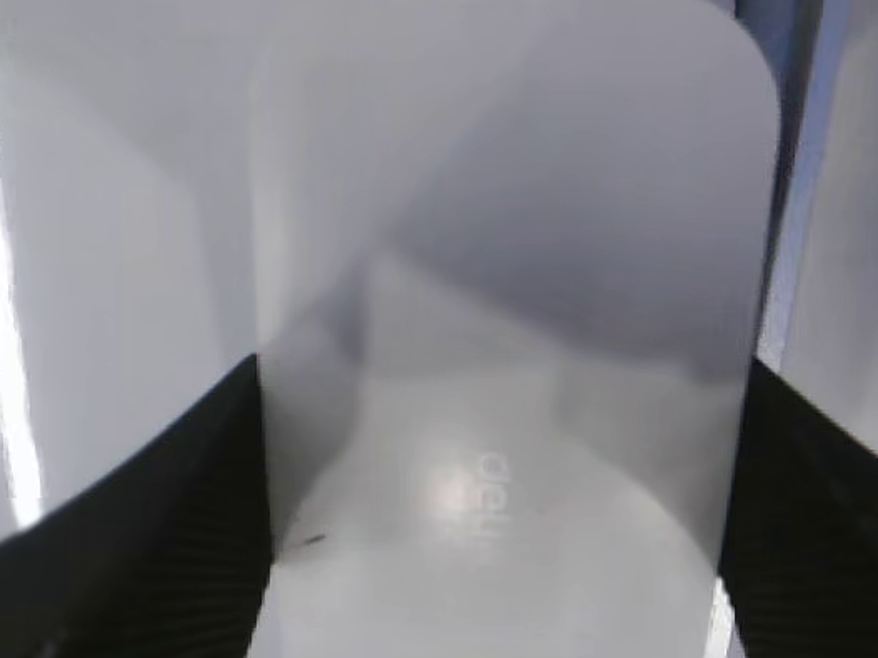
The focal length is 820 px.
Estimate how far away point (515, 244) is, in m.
0.10
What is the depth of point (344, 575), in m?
0.11
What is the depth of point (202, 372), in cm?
17.5
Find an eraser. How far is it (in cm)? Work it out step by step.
Location: (513, 192)
Edges: (264, 319), (753, 319)
Apparent size = 753 - 264 = 489 px
Actual size ≈ 5.9 cm
Distance from the camera = focal length × actual size / apparent size = 820 × 5.9 / 489 = 9.9 cm
